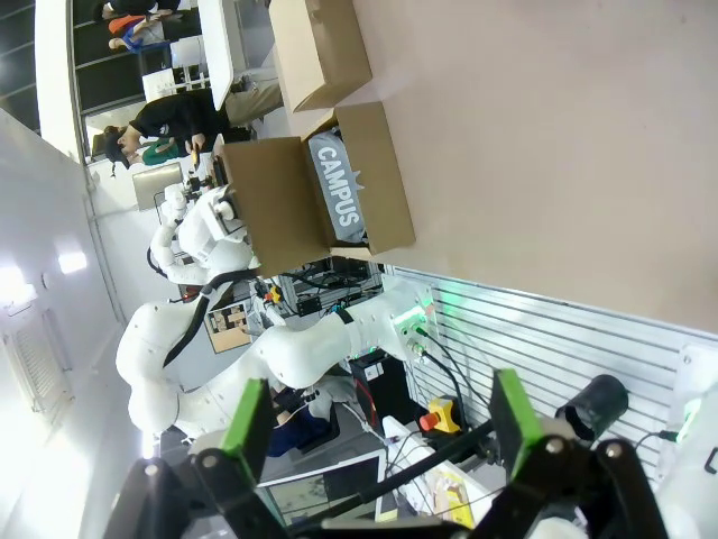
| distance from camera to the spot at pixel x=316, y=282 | 252.2 cm |
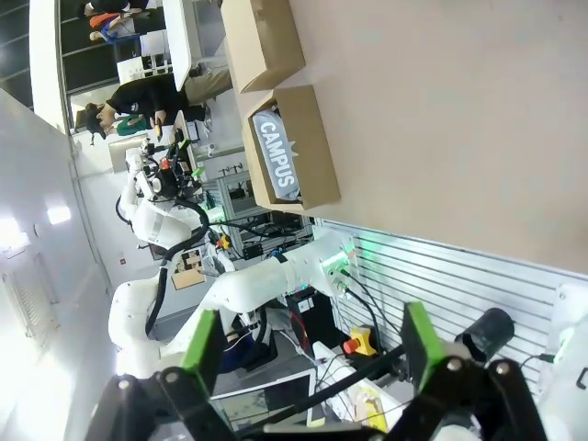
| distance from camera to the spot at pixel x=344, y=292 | 96.5 cm |
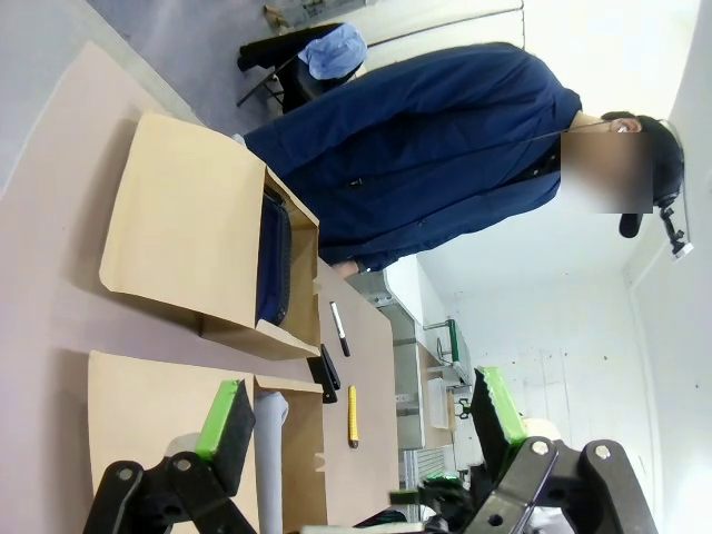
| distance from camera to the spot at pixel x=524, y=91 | 65.4 cm |
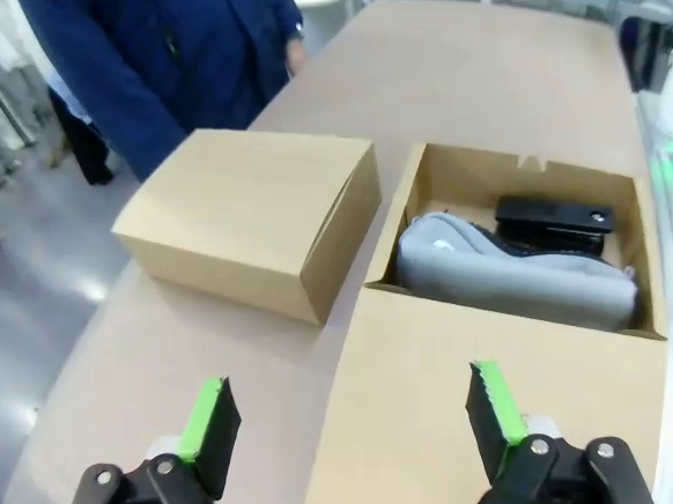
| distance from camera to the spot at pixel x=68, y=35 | 43.9 cm |
